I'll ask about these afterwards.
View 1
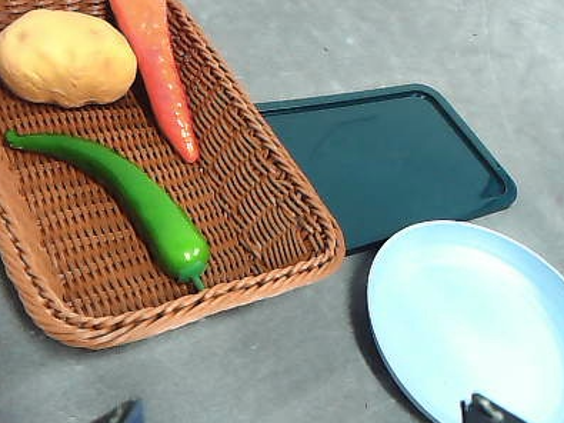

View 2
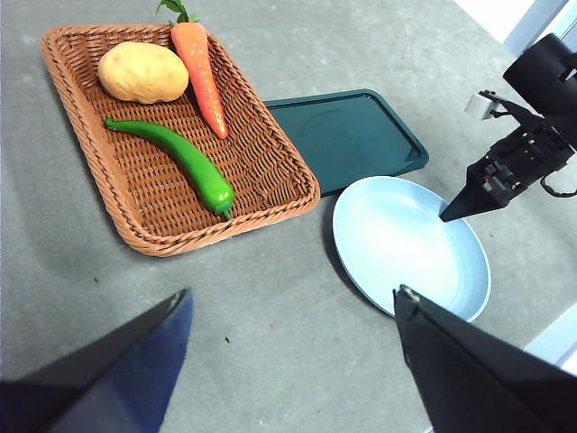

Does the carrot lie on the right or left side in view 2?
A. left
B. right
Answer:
A
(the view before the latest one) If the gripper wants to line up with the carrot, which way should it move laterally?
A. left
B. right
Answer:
A
